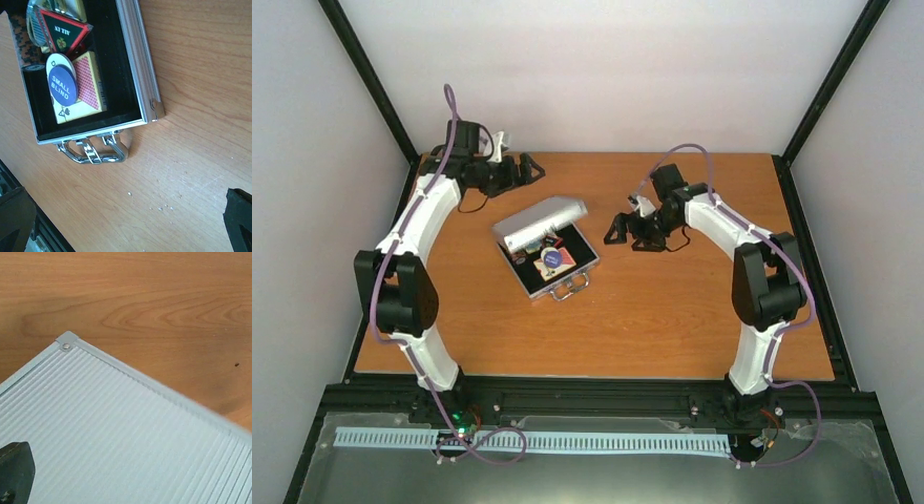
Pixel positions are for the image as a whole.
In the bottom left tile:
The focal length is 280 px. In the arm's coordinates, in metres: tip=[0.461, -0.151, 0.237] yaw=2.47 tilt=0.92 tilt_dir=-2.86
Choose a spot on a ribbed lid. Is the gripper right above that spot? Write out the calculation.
Ribbed lid: pixel (111, 449)
Where the gripper would land: (61, 449)
Error right in the picture ≈ 0.027 m
Error up in the picture ≈ 0.000 m
Picture right, in the arm's axes = (cos(yaw), sin(yaw)) = (cos(2.47), sin(2.47)) = (-0.783, 0.622)
Picture up, in the arm's axes = (-sin(yaw), cos(yaw)) = (-0.622, -0.783)
Move = error right * picture right + error up * picture up = 0.027 * (-0.783, 0.622) + 0.000 * (-0.622, -0.783) = (-0.021, 0.017) m
New position = tip + move = (0.461, -0.151) + (-0.021, 0.017) = (0.440, -0.134) m
Distance to move = sqrt((-0.021)^2 + 0.017^2) = 0.027 m
Lined up (within 0.02 m)? 0.027 >= 0.02, so no
